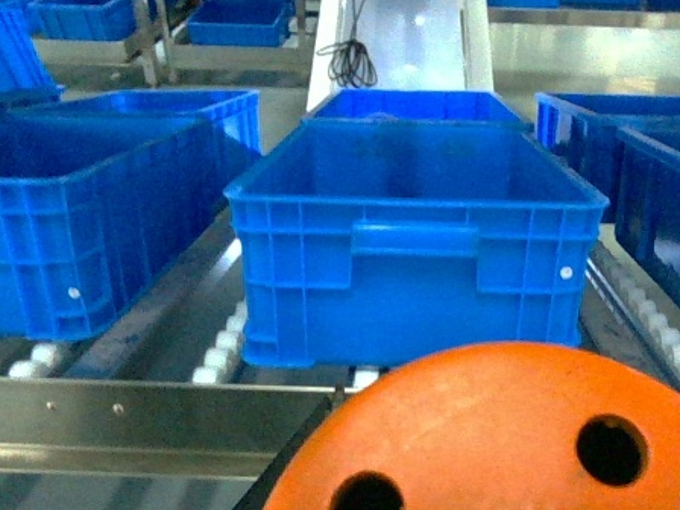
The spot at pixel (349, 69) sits 63.1 inches from the camera.
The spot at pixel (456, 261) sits 20.0 inches from the camera.
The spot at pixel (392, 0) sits 61.7 inches from the camera.
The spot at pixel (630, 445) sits 2.8 inches from the camera.
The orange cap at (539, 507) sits 2.5 inches from the camera.
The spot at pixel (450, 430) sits 2.8 inches from the camera.
